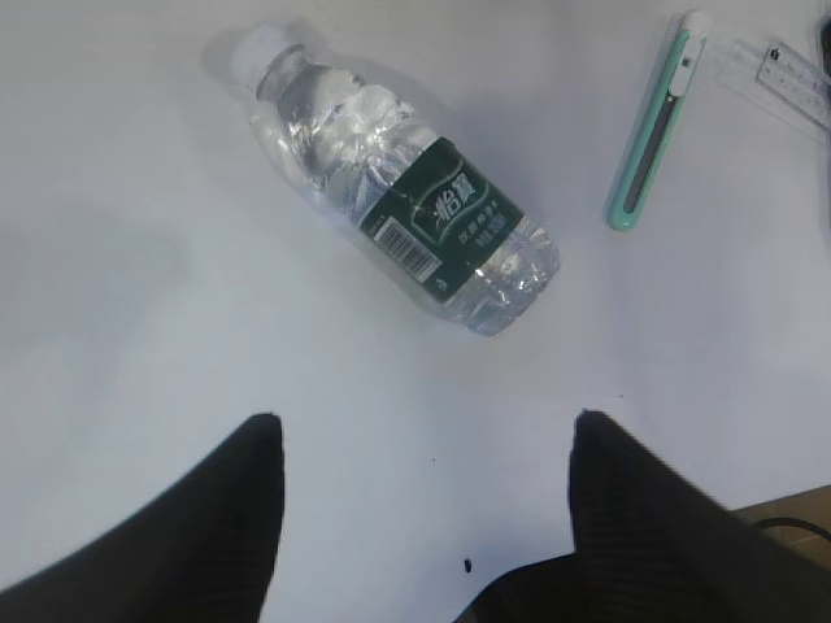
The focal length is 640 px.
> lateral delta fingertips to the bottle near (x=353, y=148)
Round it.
Best guess: 3 centimetres to the left.
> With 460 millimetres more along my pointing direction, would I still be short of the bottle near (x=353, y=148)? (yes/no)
no
